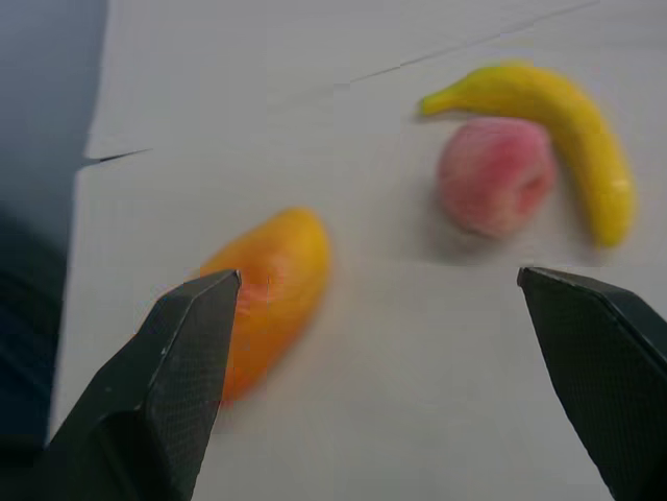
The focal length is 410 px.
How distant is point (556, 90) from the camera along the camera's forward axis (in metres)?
0.24

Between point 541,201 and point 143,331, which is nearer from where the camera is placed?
point 143,331

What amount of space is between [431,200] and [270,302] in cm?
10.2

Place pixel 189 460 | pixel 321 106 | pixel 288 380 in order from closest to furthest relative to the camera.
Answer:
pixel 189 460, pixel 288 380, pixel 321 106

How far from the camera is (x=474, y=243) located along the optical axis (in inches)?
8.06

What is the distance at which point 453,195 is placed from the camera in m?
0.21

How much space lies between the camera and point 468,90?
267mm

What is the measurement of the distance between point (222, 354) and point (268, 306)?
0.10 m

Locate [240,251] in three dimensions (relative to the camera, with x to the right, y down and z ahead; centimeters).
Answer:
(-4.6, 0.0, 20.4)

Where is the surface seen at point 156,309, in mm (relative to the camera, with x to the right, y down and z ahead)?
(-31, 10, 72)

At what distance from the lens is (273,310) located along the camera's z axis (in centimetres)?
18.9

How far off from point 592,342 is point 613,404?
0.42 inches

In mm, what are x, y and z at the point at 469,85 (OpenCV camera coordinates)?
(89, -109, 267)

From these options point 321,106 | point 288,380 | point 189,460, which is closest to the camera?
point 189,460

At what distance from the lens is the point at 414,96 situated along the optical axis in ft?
0.92

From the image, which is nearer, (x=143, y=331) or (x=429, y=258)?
(x=143, y=331)

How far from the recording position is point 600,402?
7.1cm

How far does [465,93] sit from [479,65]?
3.3 cm

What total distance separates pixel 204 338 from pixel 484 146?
170 millimetres

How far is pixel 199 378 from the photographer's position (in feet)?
0.24

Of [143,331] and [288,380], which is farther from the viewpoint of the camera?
[288,380]

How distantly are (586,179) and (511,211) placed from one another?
4.7 cm

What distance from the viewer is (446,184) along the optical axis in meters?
0.22
